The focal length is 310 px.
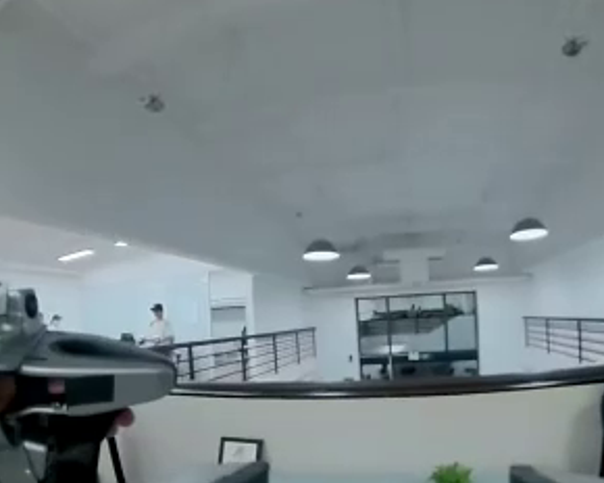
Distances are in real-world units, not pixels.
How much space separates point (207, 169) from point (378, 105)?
7.920 ft

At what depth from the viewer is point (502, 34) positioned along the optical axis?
7.531ft

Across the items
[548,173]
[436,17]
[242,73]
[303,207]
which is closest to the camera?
[436,17]

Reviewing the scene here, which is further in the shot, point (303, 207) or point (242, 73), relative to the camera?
point (303, 207)

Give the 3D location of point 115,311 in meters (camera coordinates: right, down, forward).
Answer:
(-4.398, 1.441, 7.066)

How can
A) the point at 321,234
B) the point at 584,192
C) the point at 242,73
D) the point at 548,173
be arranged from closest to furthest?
the point at 242,73 < the point at 584,192 < the point at 548,173 < the point at 321,234

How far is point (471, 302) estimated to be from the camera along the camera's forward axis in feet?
23.024

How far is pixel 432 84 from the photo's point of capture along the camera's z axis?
307.9cm

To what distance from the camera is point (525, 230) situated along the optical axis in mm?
3529

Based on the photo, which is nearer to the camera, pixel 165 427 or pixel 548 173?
pixel 165 427

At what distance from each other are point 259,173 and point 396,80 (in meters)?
2.540

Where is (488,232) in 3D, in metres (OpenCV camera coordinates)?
(4.129, -0.349, 6.323)

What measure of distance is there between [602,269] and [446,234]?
140.25 inches

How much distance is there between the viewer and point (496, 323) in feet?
21.738

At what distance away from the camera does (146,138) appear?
3572 millimetres

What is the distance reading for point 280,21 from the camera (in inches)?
100.29

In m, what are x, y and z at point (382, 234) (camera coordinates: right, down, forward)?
(1.825, -0.201, 7.169)

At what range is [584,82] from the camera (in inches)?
96.76

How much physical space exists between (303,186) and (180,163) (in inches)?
78.37

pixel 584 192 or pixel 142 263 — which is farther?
pixel 142 263

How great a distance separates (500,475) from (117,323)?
8094 mm

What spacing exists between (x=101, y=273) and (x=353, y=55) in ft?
24.365

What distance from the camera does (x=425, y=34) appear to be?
98.54 inches
